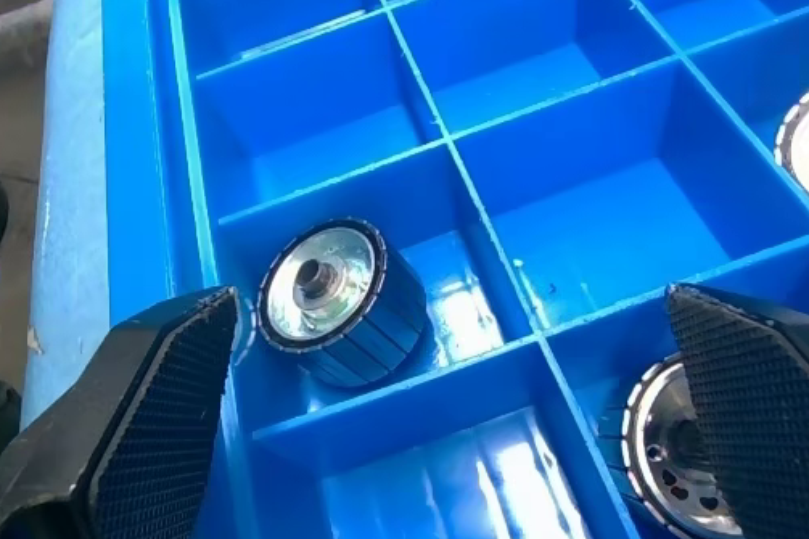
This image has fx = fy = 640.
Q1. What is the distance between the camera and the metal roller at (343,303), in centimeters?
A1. 13.5 cm.

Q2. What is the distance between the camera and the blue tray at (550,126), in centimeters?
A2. 14.6 cm.

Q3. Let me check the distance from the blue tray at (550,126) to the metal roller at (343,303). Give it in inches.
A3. 2.5 in.

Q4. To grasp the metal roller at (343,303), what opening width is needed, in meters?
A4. 0.037 m.

